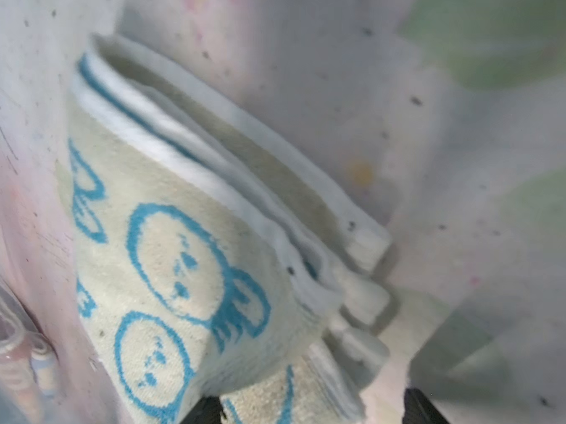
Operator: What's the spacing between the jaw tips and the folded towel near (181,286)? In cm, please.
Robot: 5.9 cm.
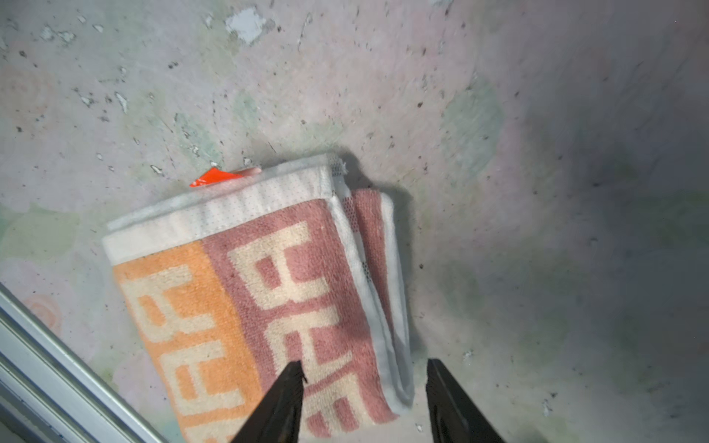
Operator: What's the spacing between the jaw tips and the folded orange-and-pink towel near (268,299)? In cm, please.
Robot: 5.9 cm.
